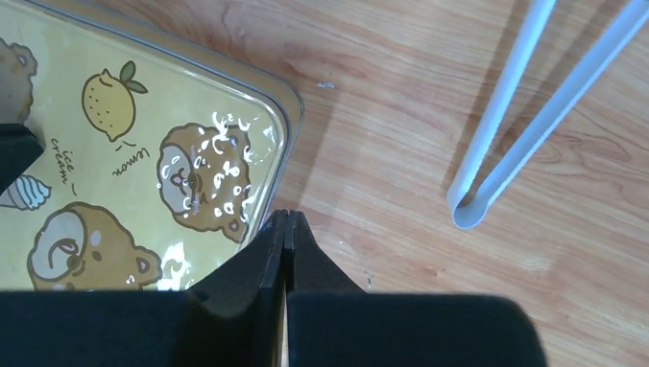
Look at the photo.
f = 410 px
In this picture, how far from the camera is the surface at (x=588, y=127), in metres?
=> 0.240 m
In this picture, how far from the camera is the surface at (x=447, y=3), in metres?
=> 0.219 m
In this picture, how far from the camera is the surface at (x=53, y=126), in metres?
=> 0.203 m
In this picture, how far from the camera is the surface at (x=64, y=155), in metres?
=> 0.208 m
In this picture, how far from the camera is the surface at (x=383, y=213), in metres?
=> 0.270 m
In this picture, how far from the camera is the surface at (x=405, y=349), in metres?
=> 0.032 m
